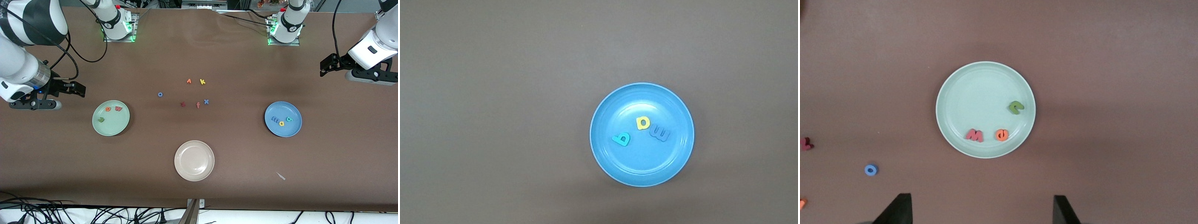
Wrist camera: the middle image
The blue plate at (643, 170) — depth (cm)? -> 56.8 cm.
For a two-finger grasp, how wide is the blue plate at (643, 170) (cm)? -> 19.8 cm.
